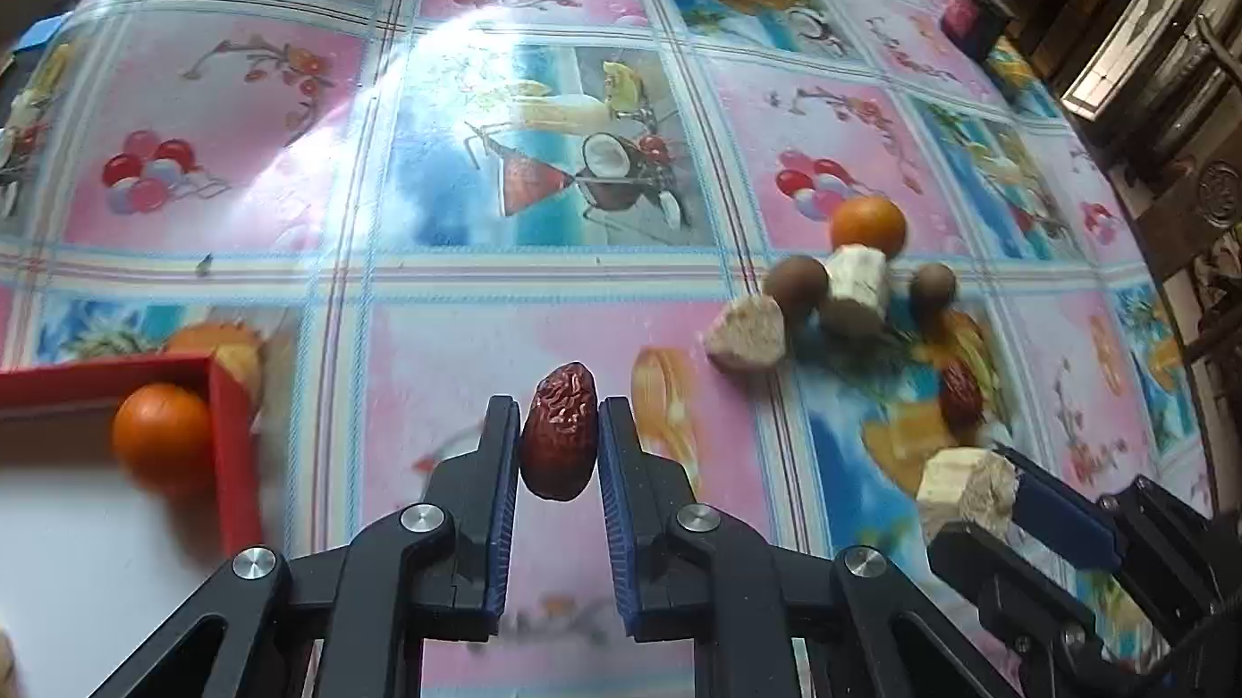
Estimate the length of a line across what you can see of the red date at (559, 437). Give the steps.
Actual size ≈ 3.2 cm
Edge pixels: (552, 501), (569, 362)
Apparent size = √((569 − 552)² + (501 − 362)²) = 140 px
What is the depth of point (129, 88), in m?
0.19
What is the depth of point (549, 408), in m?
0.12
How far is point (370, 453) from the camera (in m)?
0.16
